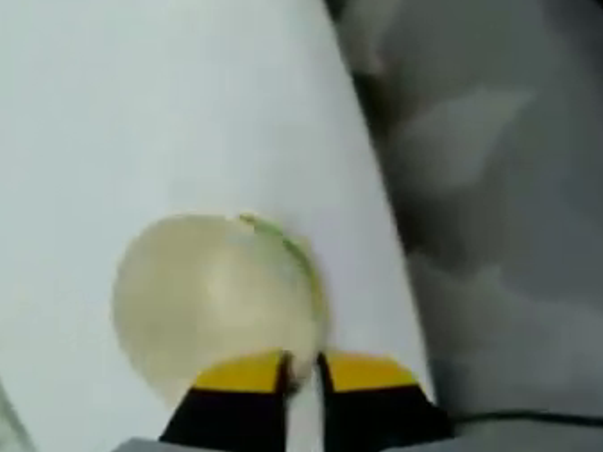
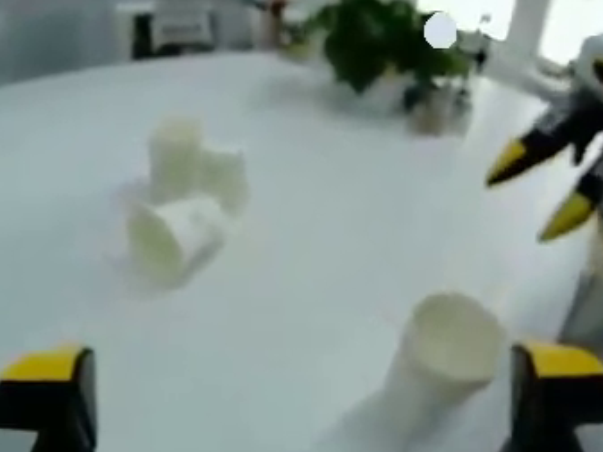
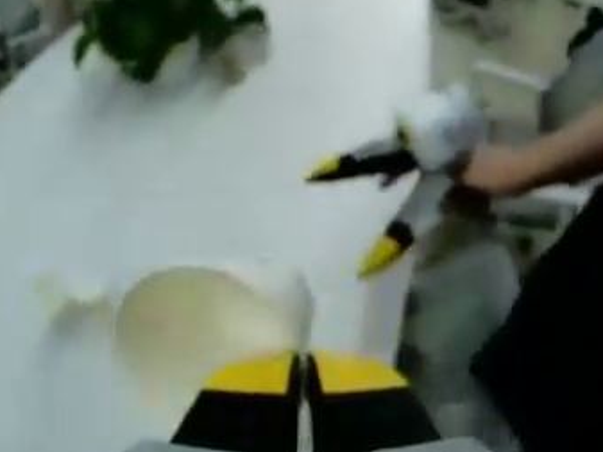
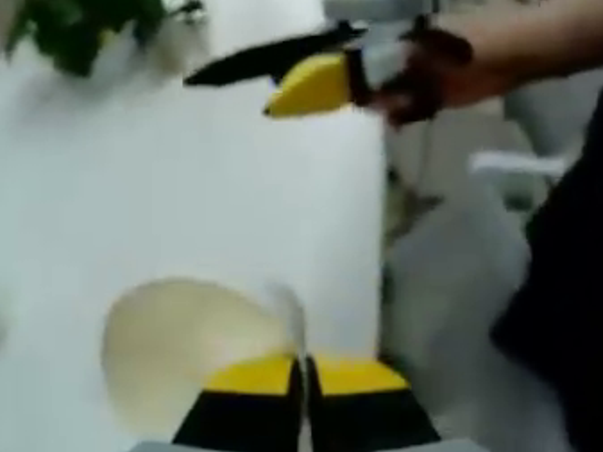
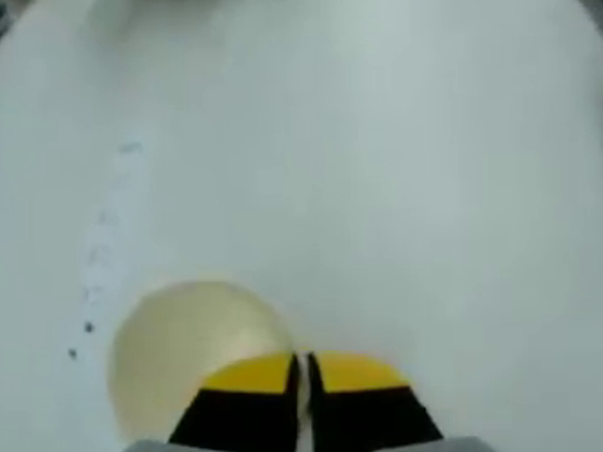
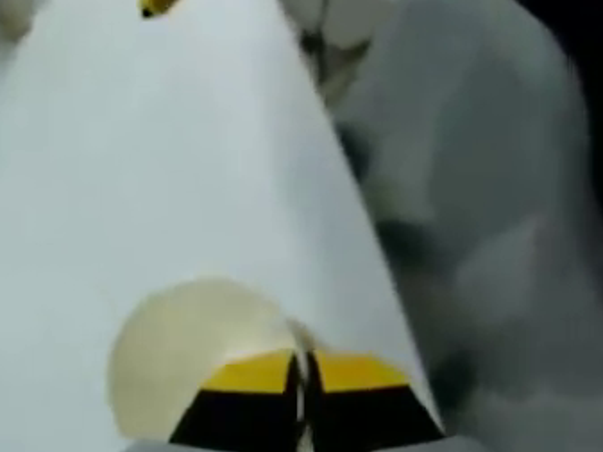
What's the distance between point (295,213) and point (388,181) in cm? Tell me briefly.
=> Estimated: 7.5 centimetres.
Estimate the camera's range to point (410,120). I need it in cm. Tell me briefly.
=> I'd estimate 25.0 centimetres.
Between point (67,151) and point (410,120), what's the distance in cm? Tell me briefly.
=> The distance is about 33.7 centimetres.
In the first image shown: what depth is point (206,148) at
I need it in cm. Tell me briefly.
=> Estimated at 21.9 centimetres.
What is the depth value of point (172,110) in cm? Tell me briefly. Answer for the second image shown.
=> That's 71.1 centimetres.
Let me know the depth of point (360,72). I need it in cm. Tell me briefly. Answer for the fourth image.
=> About 18.8 centimetres from the camera.
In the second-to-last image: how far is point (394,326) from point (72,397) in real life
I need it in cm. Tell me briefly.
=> About 29.7 centimetres.
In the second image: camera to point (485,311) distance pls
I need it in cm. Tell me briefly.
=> It's roughly 24.3 centimetres from the lens.
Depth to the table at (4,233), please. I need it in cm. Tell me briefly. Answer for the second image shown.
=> 35.0 centimetres.
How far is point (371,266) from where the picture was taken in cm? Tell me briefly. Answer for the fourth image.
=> Around 44.5 centimetres.
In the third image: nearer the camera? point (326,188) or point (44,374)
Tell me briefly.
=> Point (44,374).
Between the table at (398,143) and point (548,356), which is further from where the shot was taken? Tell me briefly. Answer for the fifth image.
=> Probably the table at (398,143).
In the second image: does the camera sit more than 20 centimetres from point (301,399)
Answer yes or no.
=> yes
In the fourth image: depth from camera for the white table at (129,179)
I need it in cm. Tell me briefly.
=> Roughly 53.0 centimetres.
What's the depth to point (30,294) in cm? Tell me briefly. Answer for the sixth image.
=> Somewhere near 28.7 centimetres.
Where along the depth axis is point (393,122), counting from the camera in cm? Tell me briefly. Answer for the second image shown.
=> It's about 83.3 centimetres away.
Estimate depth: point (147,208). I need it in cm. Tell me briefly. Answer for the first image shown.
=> Its depth is about 21.8 centimetres.
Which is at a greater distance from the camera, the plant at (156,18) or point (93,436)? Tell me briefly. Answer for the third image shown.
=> The farther one is the plant at (156,18).
